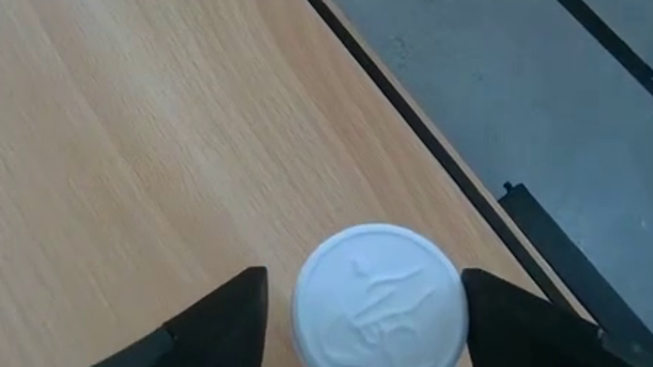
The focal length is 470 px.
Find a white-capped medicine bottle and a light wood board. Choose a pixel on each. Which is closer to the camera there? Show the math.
White-capped medicine bottle: pixel (379, 310), depth ≈ 9.3 cm
Light wood board: pixel (72, 146), depth ≈ 18.0 cm
Depths: 9.3 < 18.0
Answer: white-capped medicine bottle
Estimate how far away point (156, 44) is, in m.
0.198
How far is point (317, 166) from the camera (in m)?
0.187
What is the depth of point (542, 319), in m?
0.078
